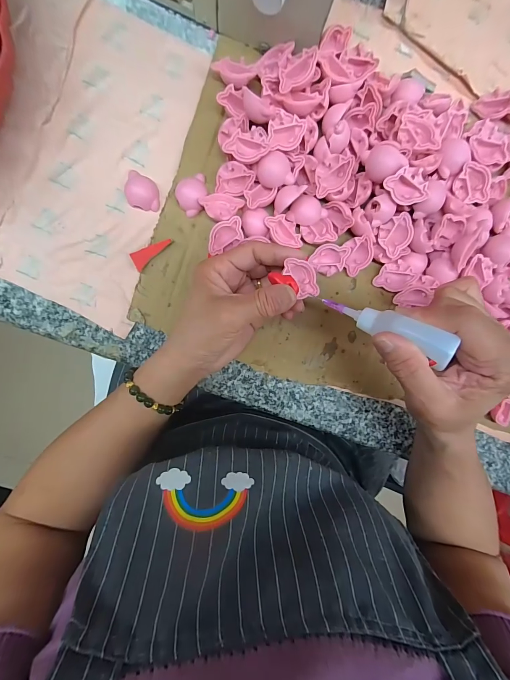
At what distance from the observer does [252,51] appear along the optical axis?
272mm

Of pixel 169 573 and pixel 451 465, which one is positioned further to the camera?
pixel 451 465

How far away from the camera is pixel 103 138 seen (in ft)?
0.90

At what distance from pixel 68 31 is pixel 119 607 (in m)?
0.42

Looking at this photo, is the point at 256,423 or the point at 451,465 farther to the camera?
the point at 256,423

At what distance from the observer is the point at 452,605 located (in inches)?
7.79

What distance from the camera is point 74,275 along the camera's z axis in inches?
11.00

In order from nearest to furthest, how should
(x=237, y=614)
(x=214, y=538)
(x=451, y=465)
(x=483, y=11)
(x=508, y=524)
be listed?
(x=237, y=614)
(x=214, y=538)
(x=451, y=465)
(x=483, y=11)
(x=508, y=524)

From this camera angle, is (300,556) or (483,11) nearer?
(300,556)

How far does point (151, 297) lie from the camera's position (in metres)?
0.28

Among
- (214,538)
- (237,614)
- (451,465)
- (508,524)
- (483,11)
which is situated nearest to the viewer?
(237,614)

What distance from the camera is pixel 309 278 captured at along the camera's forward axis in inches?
9.56

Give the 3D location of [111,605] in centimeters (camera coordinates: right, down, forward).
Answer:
(-7.6, 14.0, 16.3)

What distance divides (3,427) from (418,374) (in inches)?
61.01

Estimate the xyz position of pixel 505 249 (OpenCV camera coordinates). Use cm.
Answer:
(22.1, -8.0, 27.3)

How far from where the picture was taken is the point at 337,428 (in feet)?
1.05

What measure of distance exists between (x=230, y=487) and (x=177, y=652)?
0.287ft

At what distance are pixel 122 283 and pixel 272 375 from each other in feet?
0.55

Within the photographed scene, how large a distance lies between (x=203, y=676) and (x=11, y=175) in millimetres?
376

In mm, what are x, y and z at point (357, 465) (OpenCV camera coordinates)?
(141, 172, 425)

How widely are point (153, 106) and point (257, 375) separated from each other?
10.28 inches

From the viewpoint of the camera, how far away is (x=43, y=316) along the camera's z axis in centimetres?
28.2

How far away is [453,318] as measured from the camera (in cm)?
18.3
